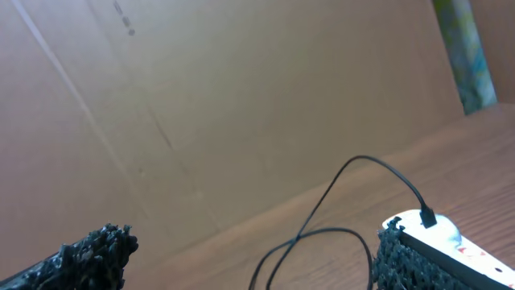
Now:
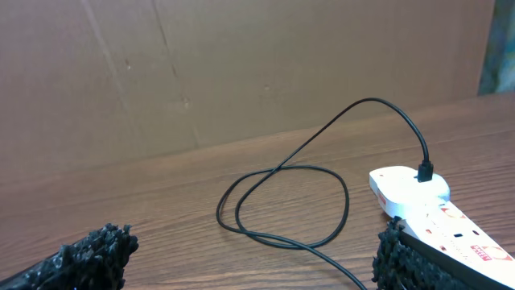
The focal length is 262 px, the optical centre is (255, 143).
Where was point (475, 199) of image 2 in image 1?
[492, 228]
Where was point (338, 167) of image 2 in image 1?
[353, 223]
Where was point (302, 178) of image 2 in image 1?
[322, 243]
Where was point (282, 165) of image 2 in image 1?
[301, 233]
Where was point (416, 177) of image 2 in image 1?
[422, 224]
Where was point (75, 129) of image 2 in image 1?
hidden
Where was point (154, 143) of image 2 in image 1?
[177, 237]
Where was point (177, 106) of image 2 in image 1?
[192, 197]
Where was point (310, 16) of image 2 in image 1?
[288, 91]
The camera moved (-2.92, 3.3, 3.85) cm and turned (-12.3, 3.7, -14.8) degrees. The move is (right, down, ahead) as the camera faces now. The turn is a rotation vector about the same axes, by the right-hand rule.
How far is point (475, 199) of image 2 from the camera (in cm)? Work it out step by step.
Match in image 1: (492, 228)
Lens distortion: small
Corrected for the turn = (492, 228) rotated by (12.3, -3.7, 14.8) degrees = (431, 215)
Parallax in x = 431 - 475 = -44 px
Pixels from centre = 431 - 255 = 176 px
Depth = (focal length * move right - pixels from centre * move ahead) / parallax = (262 * (-2.92) - 176 * 3.85) / (-44) = (-765.04 - 677.6) / (-44) = -1442.64 / (-44) = 32.8 cm
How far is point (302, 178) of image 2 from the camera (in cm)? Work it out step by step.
Match in image 1: (322, 243)
Lens distortion: small
Corrected for the turn = (322, 243) rotated by (12.3, -3.7, 14.8) degrees = (282, 193)
Parallax in x = 282 - 302 = -20 px
Pixels from centre = 282 - 255 = 27 px
Depth = (focal length * move right - pixels from centre * move ahead) / parallax = (262 * (-2.92) - 27 * 3.85) / (-20) = (-765.04 - 103.95) / (-20) = -868.99 / (-20) = 43.4 cm
